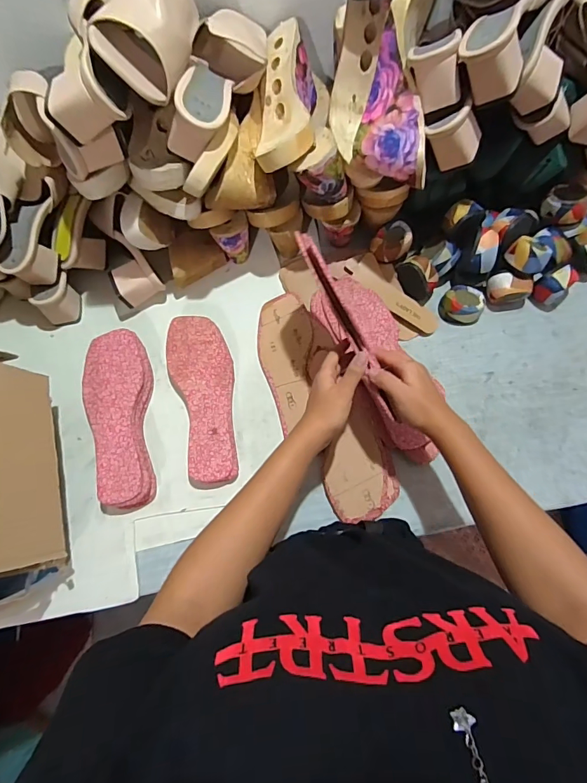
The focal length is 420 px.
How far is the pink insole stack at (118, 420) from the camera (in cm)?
59.3
